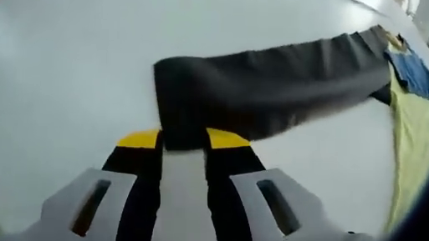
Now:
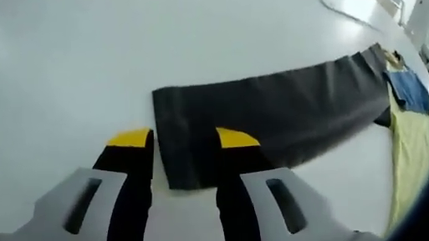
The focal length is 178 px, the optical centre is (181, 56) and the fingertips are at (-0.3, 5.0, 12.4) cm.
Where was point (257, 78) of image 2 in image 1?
[254, 52]
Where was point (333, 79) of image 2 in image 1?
[329, 54]
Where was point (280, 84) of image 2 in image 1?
[275, 58]
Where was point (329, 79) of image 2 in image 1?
[325, 54]
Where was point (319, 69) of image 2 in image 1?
[315, 45]
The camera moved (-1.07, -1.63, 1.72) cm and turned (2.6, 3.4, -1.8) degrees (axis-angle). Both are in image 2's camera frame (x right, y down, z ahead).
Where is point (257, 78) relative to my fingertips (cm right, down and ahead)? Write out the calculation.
Same point in image 1: (254, 52)
Lens distortion: too large to triangulate
Depth by eye ≈ 17.3 cm
Right of the camera ≈ 8.0 cm
Down from the camera ≈ 2.4 cm
From the fingertips = (right, down, depth) - fingertips = (8.0, 2.4, 17.3) - (-0.3, 5.0, 12.4) = (8.3, -2.6, 4.9) cm
Between the fingers? no
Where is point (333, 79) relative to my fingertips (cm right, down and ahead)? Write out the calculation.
Same point in image 1: (329, 54)
Lens distortion: too large to triangulate
Depth by eye ≈ 15.8 cm
Right of the camera ≈ 18.7 cm
Down from the camera ≈ 2.9 cm
From the fingertips = (right, down, depth) - fingertips = (18.7, 2.9, 15.8) - (-0.3, 5.0, 12.4) = (19.0, -2.1, 3.4) cm
Between the fingers? no
